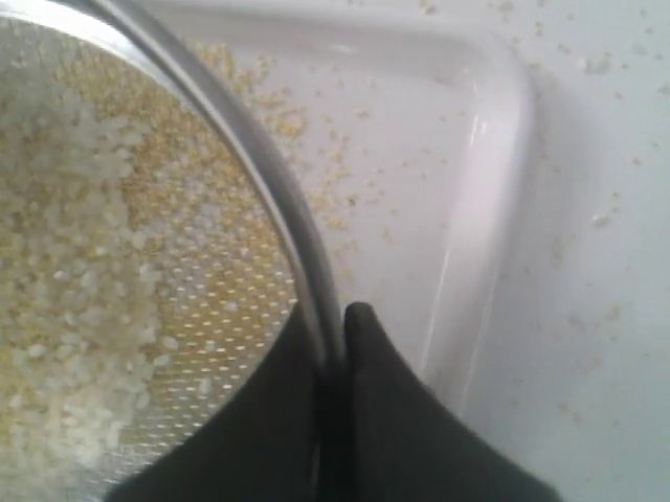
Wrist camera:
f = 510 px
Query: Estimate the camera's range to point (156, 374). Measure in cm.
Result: 12.8 cm
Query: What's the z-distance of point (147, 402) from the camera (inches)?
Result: 5.1 in
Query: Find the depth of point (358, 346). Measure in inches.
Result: 3.7 in
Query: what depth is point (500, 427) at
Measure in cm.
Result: 19.0 cm
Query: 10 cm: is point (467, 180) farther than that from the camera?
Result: yes
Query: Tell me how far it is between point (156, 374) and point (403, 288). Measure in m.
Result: 0.091 m
